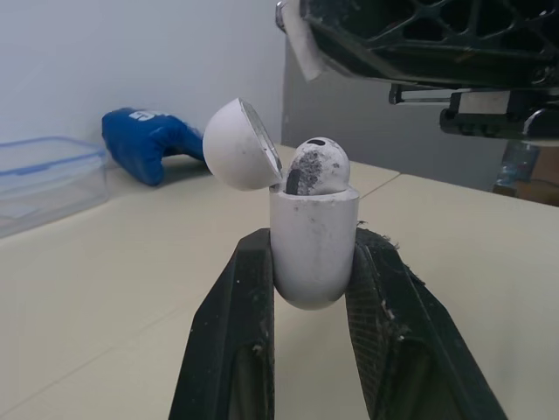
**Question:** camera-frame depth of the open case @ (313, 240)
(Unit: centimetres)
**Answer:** 7.4 cm

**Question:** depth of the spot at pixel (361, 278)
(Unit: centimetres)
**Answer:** 7.3 cm

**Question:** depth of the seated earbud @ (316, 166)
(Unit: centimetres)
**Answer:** 7.3 cm

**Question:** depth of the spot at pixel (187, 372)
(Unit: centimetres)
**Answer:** 5.7 cm

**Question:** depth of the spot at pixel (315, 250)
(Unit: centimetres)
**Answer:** 7.4 cm

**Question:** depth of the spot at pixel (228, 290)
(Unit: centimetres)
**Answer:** 6.7 cm

